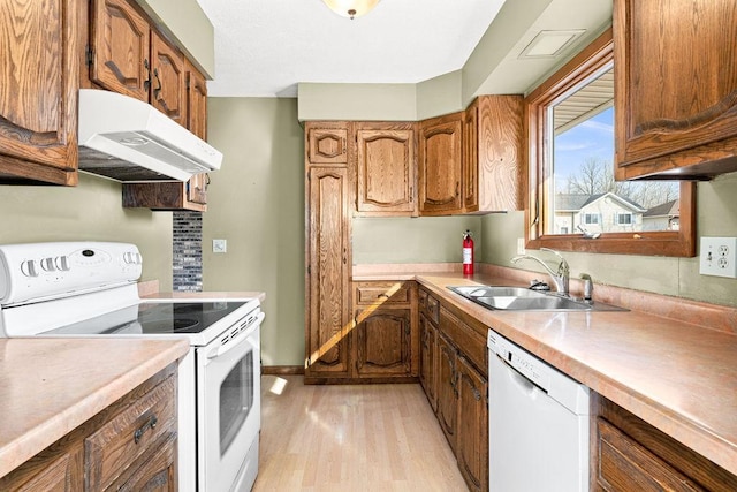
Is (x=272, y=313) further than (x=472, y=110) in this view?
Yes

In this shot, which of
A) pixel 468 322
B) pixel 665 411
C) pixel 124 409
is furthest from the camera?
pixel 468 322

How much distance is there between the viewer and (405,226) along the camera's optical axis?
3600mm

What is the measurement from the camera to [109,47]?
4.72ft

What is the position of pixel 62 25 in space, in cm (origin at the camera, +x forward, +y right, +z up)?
(112, -86, 62)

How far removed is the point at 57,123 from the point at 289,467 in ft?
6.06

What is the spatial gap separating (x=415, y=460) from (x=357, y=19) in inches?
97.5

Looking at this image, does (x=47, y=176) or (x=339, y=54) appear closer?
(x=47, y=176)

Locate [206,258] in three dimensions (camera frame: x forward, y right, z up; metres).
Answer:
(3.56, -1.45, -0.11)

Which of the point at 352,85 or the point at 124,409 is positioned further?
the point at 352,85

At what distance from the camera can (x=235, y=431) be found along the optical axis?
1629 mm

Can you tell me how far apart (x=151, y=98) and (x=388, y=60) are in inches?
66.6

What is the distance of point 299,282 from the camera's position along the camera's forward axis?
11.8 feet

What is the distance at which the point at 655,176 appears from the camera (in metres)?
1.10

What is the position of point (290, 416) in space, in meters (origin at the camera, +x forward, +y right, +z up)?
(2.67, -0.52, -1.15)

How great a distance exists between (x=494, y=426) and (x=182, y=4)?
2.35 metres

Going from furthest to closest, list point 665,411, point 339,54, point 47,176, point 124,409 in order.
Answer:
1. point 339,54
2. point 47,176
3. point 124,409
4. point 665,411

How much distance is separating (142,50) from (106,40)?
247 mm

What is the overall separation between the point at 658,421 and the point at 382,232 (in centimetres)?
296

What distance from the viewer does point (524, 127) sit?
104 inches

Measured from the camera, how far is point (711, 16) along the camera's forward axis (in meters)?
0.82

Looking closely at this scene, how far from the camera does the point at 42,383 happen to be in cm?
82

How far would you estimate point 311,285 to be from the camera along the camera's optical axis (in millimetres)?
3223
